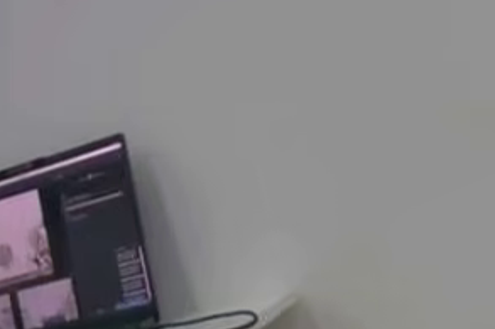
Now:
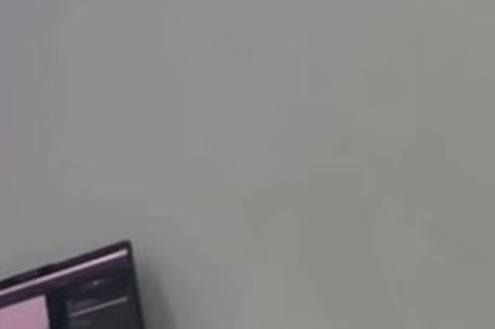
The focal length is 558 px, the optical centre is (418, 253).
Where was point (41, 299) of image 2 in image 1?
[34, 193]
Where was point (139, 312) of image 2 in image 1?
[135, 208]
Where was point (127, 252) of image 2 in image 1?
[121, 145]
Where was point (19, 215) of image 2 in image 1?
[9, 106]
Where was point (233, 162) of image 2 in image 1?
[231, 54]
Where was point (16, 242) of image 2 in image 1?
[6, 135]
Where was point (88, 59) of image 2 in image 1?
out of view
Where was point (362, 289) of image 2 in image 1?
[362, 189]
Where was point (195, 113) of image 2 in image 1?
[190, 0]
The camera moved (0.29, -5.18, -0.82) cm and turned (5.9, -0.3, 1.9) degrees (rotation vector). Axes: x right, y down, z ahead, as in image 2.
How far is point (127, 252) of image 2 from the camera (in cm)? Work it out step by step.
Match in image 1: (121, 145)
Lens distortion: small
Without the rotation = (121, 145) rotated by (-5.9, 0.3, -1.9) degrees = (126, 213)
Shift in y = 213 - 252 = -39 px
Pixels from centre = 213 - 253 = -40 px
Depth = (focal length × move down - pixels from centre × move ahead) / shift = (558 × (-5.18) - (-40) × (-0.82)) / (-39) = (-2890.44 - 32.8) / (-39) = -2923.24 / (-39) = 75.0 cm
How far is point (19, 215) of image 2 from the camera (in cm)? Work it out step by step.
Match in image 1: (9, 106)
Lens distortion: too large to triangulate
Depth by eye ≈ 81.4 cm
